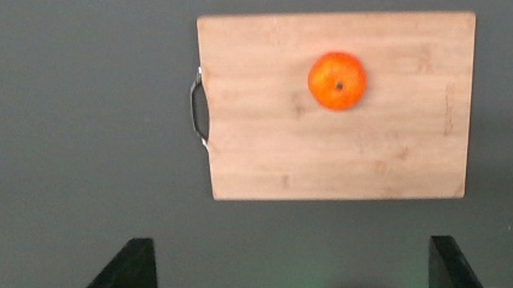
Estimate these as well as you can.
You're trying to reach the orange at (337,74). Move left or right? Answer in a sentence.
I'd say right.
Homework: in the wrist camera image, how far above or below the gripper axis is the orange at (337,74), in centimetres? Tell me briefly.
5 cm up relative to the gripper axis.
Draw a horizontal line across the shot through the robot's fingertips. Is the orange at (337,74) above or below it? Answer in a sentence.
The orange at (337,74) appears above the robot's fingertips in the shot.
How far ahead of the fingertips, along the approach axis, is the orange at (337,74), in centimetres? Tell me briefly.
36 cm in the pointing direction.
